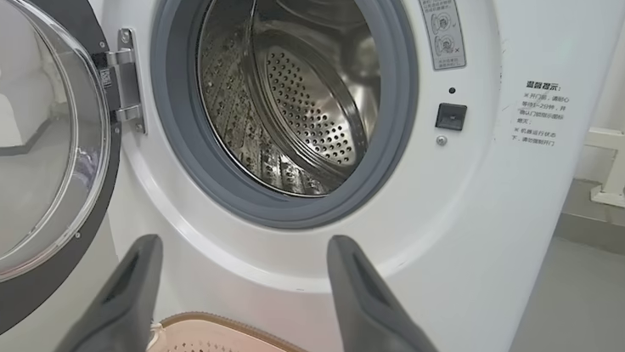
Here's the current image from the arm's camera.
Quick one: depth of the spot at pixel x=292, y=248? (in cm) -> The spot at pixel x=292, y=248 sits about 52.1 cm away.
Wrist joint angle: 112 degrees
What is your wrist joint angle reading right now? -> My wrist joint angle reads 112 degrees.
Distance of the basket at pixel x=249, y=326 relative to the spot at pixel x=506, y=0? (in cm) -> Around 47.4 cm, point to point.
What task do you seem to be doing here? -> loading or unloading laundry
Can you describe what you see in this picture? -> A white front-loading washing machine stands with its round door open and its metal drum showing, with part of a pink basket below and two grey gripper fingers in front.
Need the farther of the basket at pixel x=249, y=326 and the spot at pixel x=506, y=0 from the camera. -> the basket at pixel x=249, y=326
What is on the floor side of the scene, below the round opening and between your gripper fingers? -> a pink basket
